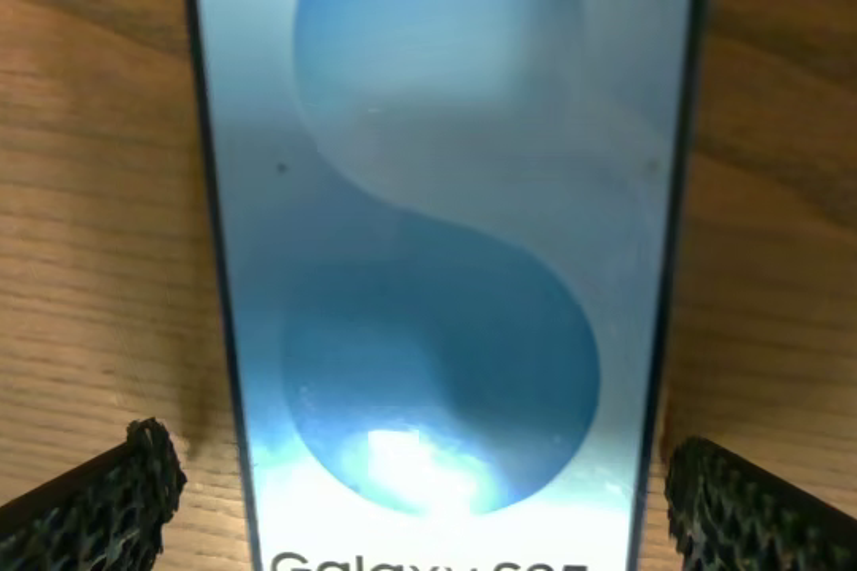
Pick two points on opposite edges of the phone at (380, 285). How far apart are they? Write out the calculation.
Physical span ≈ 7.8 cm
Edges: (221, 285), (668, 285)
Span in the image = 668 − 221 = 447 px
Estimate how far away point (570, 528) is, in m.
0.096
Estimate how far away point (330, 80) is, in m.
0.078
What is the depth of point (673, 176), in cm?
8.3
